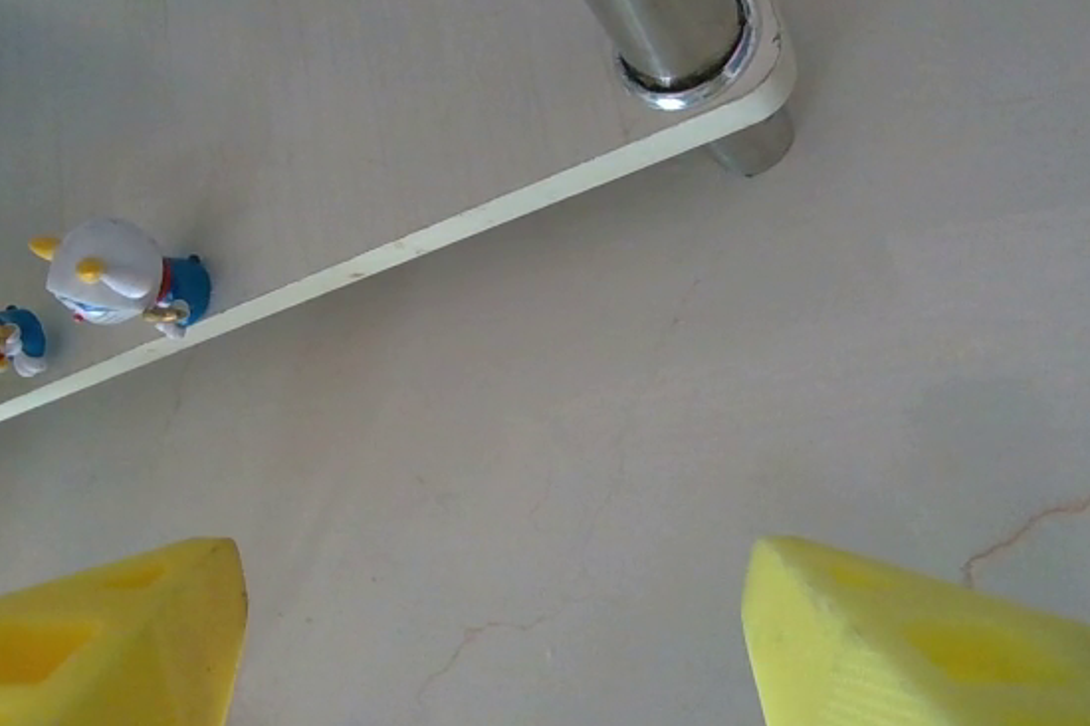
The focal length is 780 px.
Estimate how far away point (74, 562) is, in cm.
35.2
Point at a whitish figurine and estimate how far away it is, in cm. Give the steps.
Location: (111, 272)
Opposite edges: (47, 261), (211, 289)
Apparent span = √((211 - 47)² + (289 - 261)²) = 166 px
Real span ≈ 4.4 cm
Distance from the camera = focal length · real span / apparent span = 780 · 4.4 / 166 = 20.7 cm
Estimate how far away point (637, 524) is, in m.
0.222
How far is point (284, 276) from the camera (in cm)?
21.7
